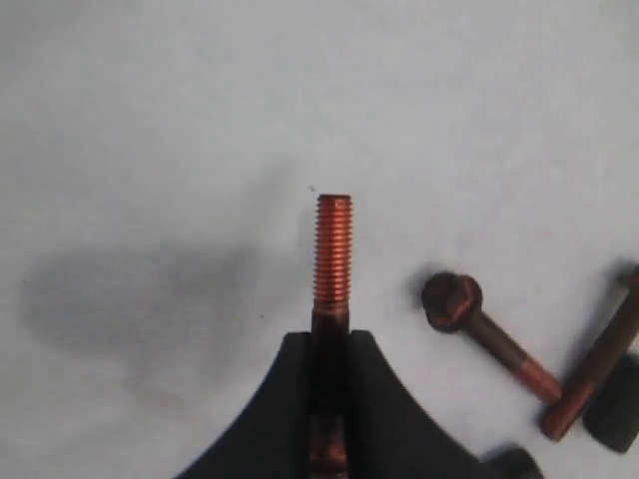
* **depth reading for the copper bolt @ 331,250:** 11.0 cm
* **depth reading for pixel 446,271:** 16.7 cm
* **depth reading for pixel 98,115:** 13.3 cm
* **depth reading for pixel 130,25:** 12.6 cm
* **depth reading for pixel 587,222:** 17.1 cm
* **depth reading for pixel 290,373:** 9.3 cm
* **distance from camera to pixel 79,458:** 16.4 cm
